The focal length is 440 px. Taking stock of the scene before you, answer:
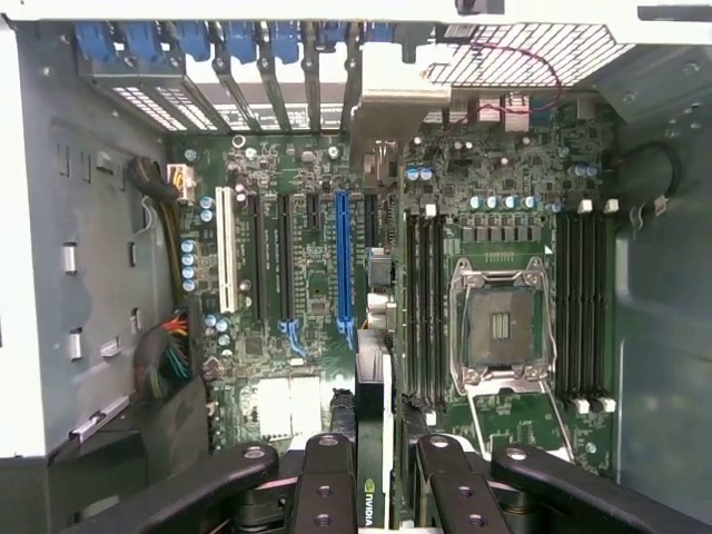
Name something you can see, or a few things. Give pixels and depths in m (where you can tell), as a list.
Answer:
- gpu (372, 492)
- motherboard (310, 292): 0.317 m

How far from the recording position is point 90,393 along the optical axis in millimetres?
202

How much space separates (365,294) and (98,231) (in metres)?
0.173

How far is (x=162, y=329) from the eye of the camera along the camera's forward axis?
0.263m

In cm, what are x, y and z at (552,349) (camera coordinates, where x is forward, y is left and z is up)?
(33.0, -14.9, -5.9)

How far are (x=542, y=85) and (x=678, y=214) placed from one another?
0.390ft

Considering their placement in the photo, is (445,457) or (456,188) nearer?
(445,457)

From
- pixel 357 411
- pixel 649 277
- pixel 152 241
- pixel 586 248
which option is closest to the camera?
pixel 357 411

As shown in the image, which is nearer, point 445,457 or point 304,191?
point 445,457

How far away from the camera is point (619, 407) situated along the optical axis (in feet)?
1.086

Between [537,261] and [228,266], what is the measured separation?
225 mm

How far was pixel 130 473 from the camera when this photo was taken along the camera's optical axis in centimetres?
19.5

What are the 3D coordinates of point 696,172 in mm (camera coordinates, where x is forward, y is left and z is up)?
(258, -204, 59)

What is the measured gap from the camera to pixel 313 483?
8.6 centimetres

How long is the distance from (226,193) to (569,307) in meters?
0.264

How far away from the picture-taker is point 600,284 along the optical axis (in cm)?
32.7

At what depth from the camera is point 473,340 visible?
0.325m

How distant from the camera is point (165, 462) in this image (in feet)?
0.734
